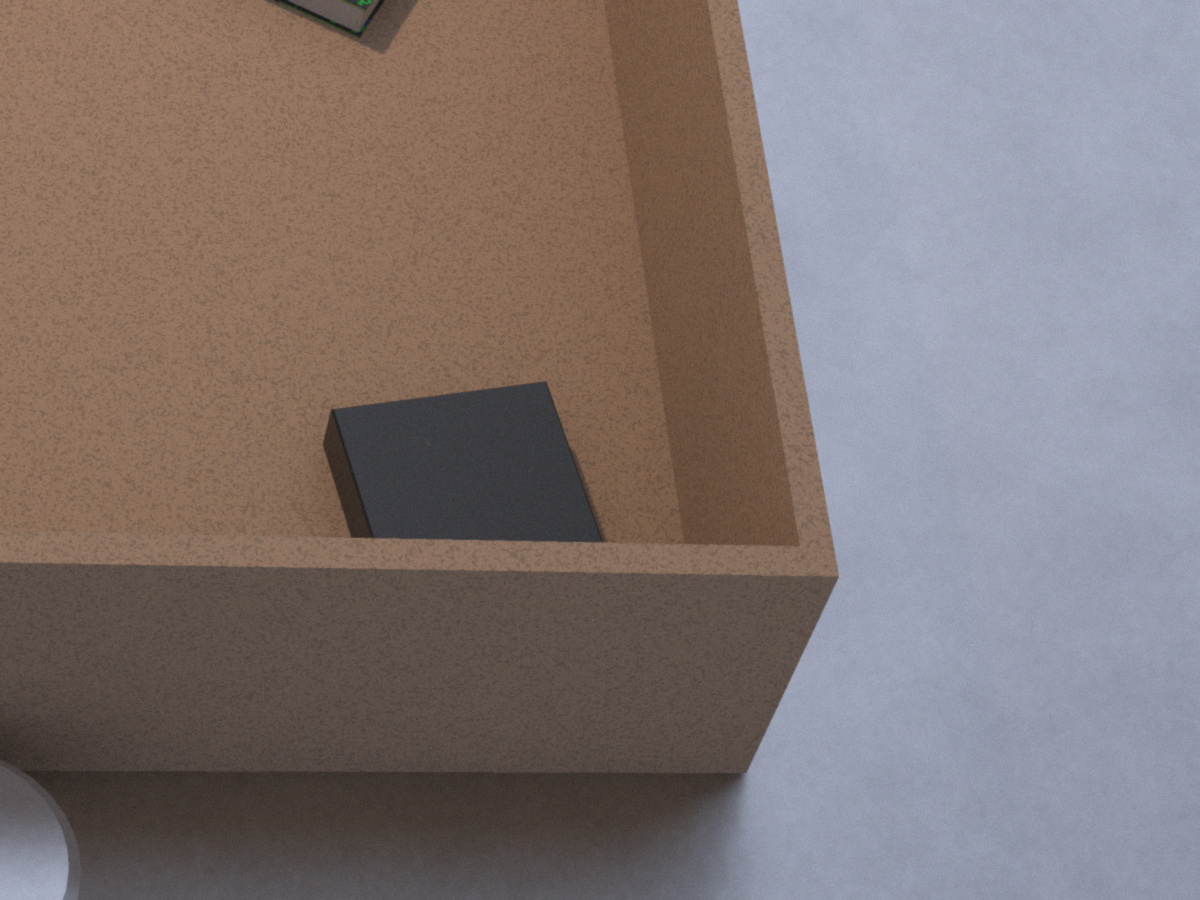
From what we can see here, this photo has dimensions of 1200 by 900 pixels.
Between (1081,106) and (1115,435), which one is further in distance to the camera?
(1081,106)

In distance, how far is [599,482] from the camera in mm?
1204

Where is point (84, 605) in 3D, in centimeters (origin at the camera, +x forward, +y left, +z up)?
(102.3, 15.1, -4.6)

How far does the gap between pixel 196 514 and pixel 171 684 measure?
11.0 centimetres

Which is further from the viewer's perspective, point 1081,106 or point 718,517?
point 1081,106

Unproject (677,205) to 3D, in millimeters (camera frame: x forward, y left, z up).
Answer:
(1217, -27, 85)

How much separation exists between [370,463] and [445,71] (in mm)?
200

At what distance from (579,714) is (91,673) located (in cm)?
15.7

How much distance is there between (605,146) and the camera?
1.293m

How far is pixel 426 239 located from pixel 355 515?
134mm

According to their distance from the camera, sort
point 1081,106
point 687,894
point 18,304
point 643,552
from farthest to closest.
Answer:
point 1081,106, point 18,304, point 687,894, point 643,552

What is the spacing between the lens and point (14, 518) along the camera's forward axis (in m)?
1.148

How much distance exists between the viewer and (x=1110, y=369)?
128.4 cm

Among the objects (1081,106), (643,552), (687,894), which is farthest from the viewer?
(1081,106)

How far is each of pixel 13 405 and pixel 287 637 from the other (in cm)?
17.6

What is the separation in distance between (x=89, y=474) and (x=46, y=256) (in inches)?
3.63

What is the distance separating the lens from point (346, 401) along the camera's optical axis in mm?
1202

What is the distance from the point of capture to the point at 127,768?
110.4 centimetres

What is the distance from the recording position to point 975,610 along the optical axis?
3.966ft

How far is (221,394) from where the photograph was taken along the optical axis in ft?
3.914

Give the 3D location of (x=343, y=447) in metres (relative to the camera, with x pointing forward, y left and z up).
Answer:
(1.164, 0.086, 0.001)

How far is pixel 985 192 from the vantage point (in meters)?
1.322
